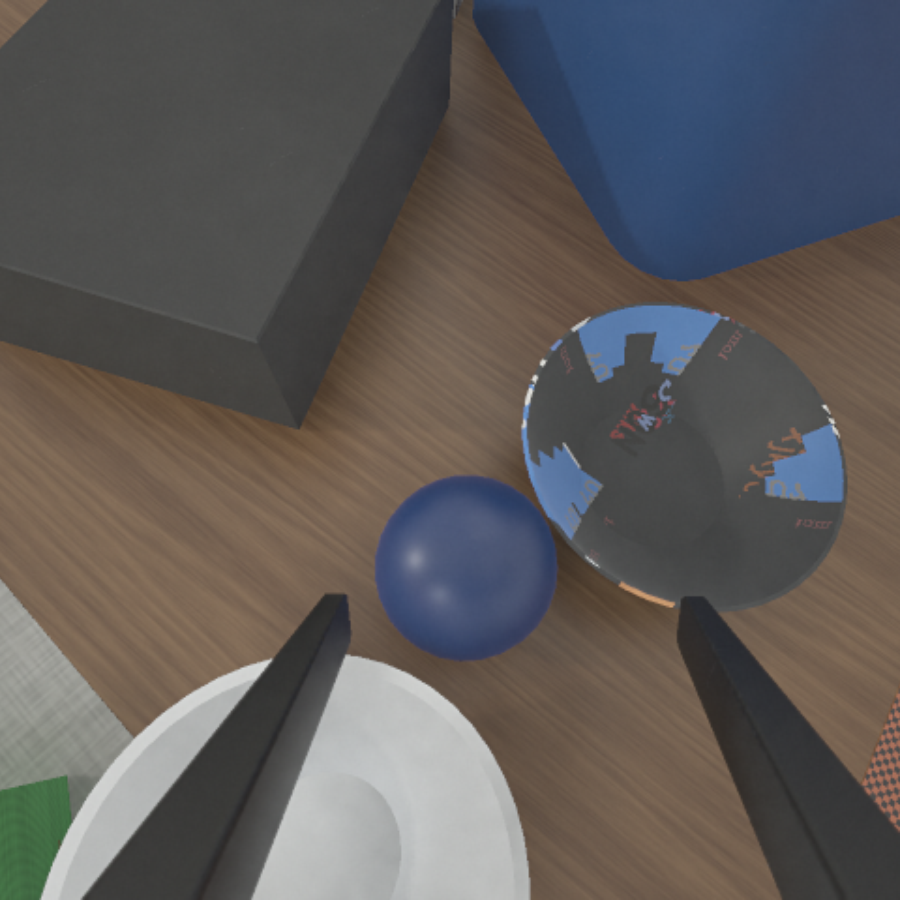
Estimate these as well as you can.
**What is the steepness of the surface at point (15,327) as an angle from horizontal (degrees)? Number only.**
90

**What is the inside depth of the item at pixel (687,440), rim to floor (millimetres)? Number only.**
34

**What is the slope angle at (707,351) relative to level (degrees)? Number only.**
53

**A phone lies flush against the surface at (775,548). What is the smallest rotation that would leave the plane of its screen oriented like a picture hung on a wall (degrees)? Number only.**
38

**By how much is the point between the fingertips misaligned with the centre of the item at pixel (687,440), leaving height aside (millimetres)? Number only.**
92

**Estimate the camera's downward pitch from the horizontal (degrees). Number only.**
67

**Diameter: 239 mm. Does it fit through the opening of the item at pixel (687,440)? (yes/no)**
no

